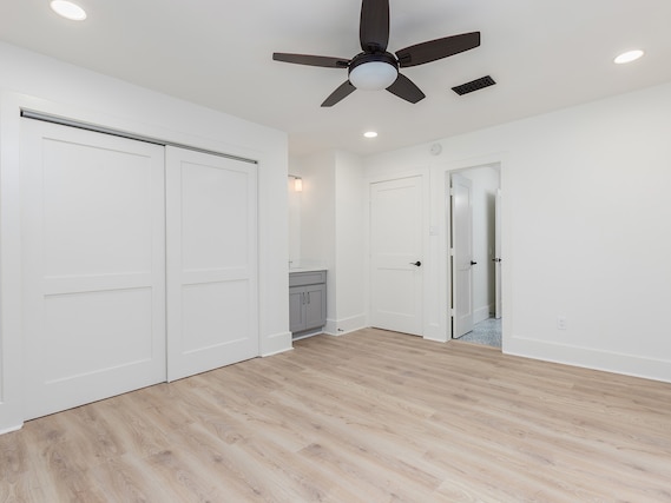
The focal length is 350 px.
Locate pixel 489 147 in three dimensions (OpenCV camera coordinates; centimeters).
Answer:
(177, -119, 393)

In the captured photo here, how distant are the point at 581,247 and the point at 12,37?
191 inches

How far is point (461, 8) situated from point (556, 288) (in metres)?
2.82

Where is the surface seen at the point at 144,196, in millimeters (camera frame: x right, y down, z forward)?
(-1643, -477, 2993)

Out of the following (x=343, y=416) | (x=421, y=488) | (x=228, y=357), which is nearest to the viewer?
(x=421, y=488)

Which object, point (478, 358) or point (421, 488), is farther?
point (478, 358)

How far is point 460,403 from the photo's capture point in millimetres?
2629

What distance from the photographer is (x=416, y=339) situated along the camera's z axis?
14.6 ft

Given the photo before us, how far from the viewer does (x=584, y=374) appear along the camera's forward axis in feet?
10.4

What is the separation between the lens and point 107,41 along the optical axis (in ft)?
7.57

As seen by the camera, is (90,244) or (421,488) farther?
(90,244)

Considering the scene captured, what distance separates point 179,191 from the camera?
3.20m

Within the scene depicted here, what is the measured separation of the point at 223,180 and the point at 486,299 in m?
4.53

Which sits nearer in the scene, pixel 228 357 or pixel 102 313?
pixel 102 313

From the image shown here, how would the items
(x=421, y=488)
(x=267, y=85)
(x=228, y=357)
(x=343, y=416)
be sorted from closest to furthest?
(x=421, y=488) < (x=343, y=416) < (x=267, y=85) < (x=228, y=357)

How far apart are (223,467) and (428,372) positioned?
2.04 metres

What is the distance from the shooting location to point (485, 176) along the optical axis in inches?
219

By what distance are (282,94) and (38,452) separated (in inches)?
120

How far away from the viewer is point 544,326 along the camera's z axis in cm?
359

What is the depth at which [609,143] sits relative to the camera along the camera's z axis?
3.21 metres

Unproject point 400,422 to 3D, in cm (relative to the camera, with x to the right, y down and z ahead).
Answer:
(45, 117, 236)

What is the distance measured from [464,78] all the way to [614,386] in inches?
113

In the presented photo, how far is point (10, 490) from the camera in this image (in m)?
1.74
